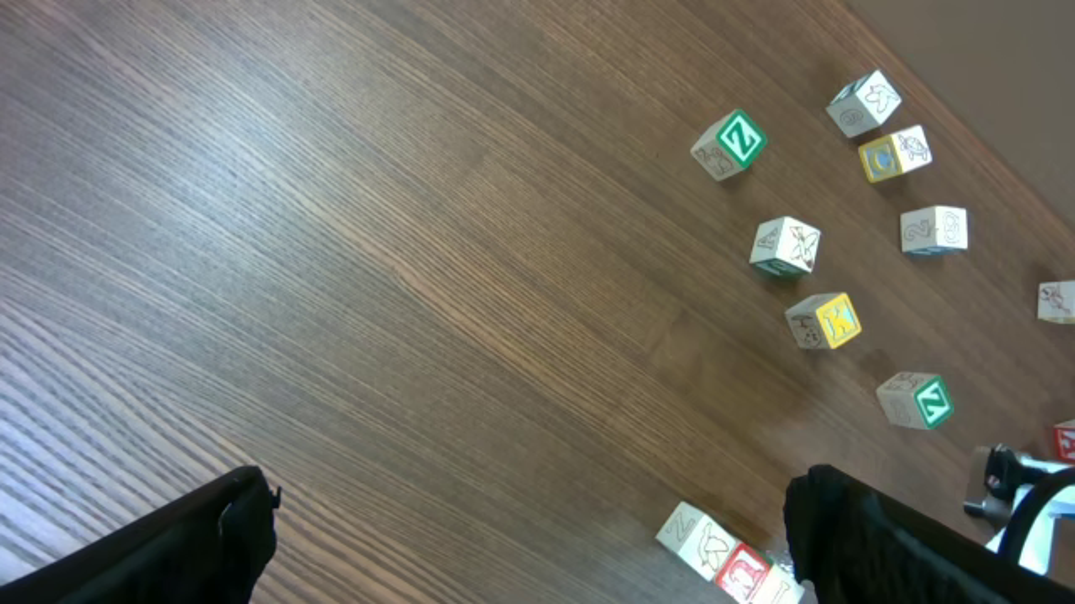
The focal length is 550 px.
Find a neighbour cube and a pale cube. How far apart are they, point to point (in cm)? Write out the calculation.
Neighbour cube: at (867, 99), depth ≈ 38.5 cm
Pale cube: at (785, 240), depth ≈ 35.8 cm
Gap across the image ≈ 12.7 cm
Depth gap = 38.5 − 35.8 = 2.7 cm
Distance = √(gap across the image² + depth gap²) = √(12.7² + 2.7²) = 13.0 cm
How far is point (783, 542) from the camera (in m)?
0.375
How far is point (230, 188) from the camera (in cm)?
29.8
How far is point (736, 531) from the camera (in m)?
0.366
